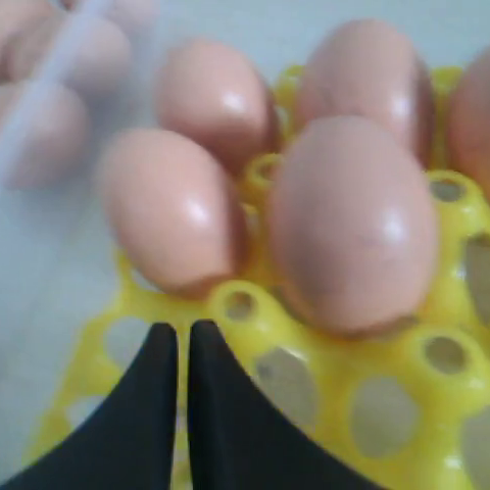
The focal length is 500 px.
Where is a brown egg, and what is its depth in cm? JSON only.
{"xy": [366, 71], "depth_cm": 15.3}
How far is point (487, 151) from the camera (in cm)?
14.3
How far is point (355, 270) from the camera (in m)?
0.120
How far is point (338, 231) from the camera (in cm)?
12.1
